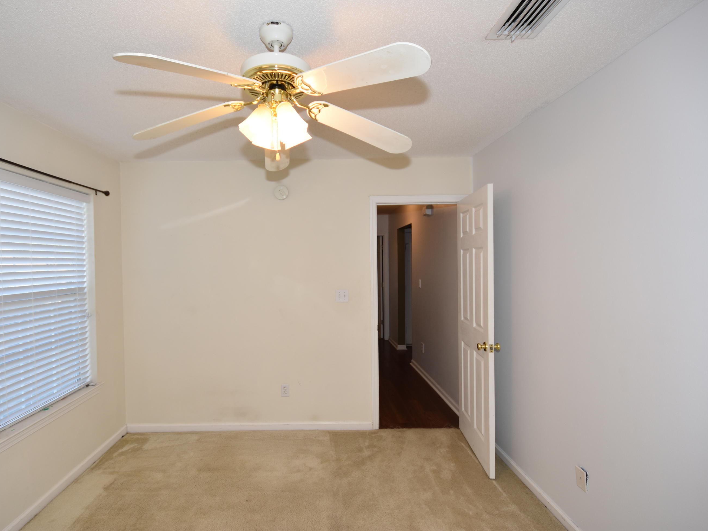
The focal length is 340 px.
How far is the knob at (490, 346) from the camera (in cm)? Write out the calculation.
Edges: (476, 345), (500, 348)
Actual size ≈ 17.4 cm
Apparent size = √((500 - 476)² + (348 - 345)²) = 24 px
Depth = focal length · actual size / apparent size = 340 · 17.4 / 24 = 246.5 cm
